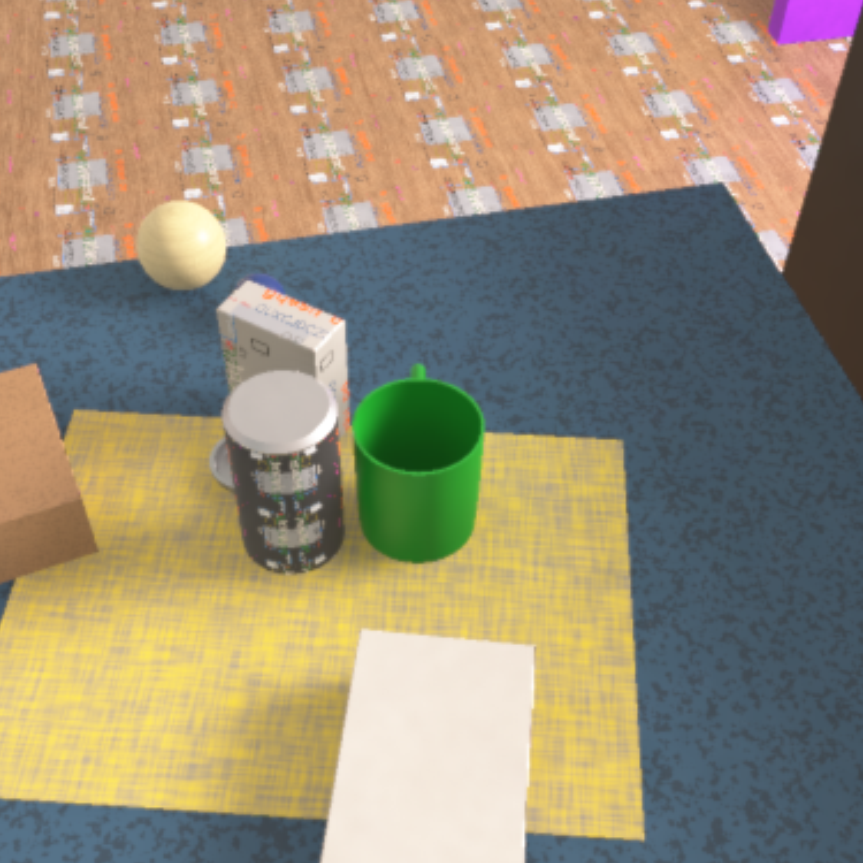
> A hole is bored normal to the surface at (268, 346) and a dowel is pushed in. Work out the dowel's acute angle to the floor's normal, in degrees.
89 degrees.
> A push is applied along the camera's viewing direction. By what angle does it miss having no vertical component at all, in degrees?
47 degrees.
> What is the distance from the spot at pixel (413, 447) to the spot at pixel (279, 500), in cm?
12.7 cm.
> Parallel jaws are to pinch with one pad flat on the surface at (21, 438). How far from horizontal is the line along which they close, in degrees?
90 degrees.
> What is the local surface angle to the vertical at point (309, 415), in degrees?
89 degrees.
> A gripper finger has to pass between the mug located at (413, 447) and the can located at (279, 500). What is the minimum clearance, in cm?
0.9 cm.
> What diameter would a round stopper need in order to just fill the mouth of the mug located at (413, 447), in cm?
7.6 cm.
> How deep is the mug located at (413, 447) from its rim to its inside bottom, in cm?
8.6 cm.
